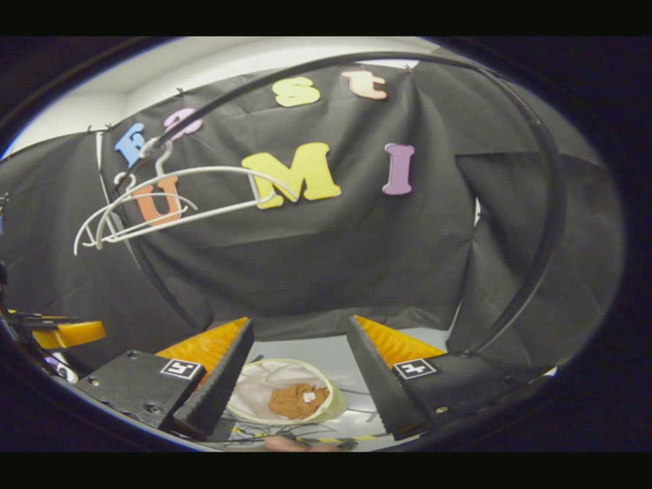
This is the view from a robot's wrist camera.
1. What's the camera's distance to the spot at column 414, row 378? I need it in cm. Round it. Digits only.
7
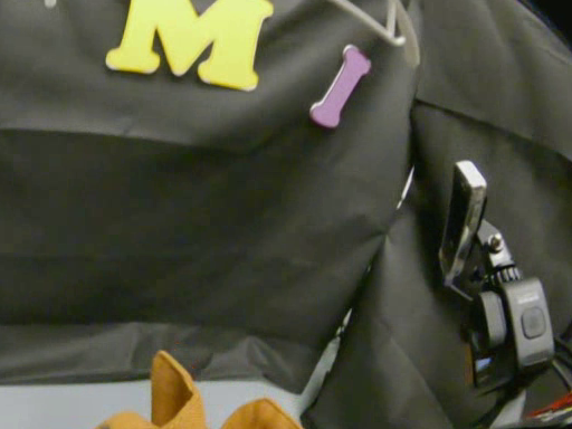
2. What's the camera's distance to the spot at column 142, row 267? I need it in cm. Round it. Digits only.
78
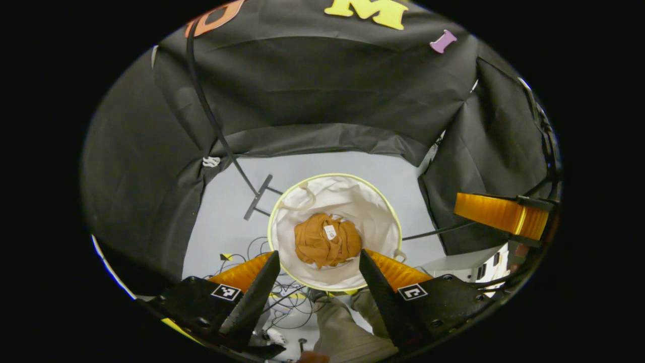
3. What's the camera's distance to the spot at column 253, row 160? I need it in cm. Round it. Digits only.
93
